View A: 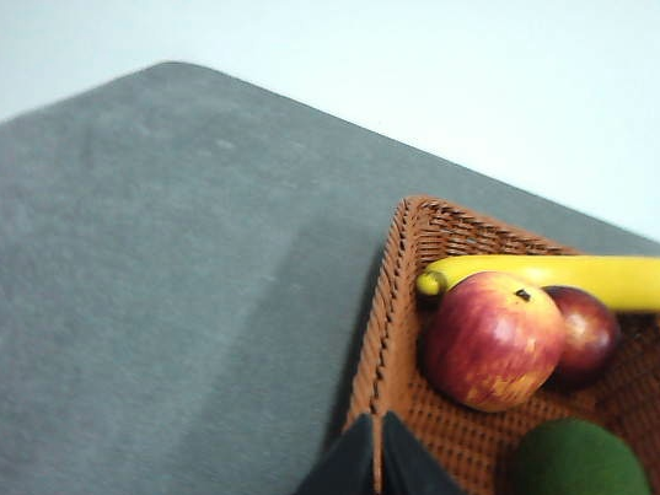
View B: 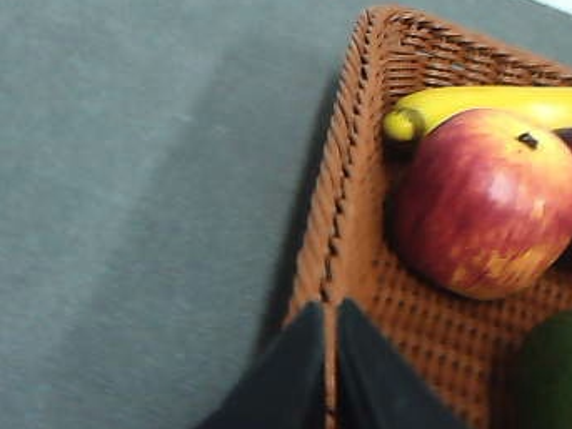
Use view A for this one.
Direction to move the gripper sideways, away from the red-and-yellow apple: left.
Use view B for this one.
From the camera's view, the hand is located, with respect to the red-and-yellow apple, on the left.
